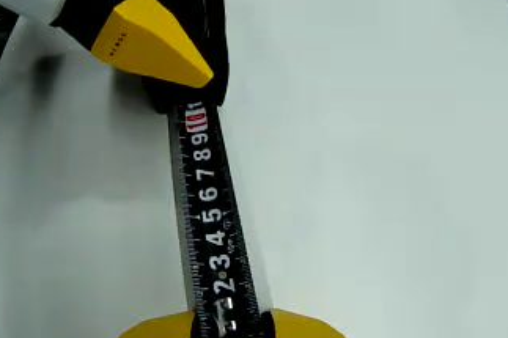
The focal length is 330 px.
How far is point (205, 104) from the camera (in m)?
0.170
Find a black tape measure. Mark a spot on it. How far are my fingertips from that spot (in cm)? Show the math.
Where the fingertips would meet: at (243, 299), depth ≈ 12.5 cm
Black tape measure: at (227, 310), depth ≈ 10.6 cm
Forward = object depth - fingertip depth = 10.6 - 12.5 = -1.9 cm
Right of the fingertips ≈ -0.6 cm
Down from the fingertips ≈ -0.5 cm
Straight-line distance = √(forward² + right² + down²) = √((-1.9)² + (-0.6)² + (-0.5)²) = 2.1 cm
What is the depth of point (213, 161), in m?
0.146
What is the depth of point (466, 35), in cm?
20.4
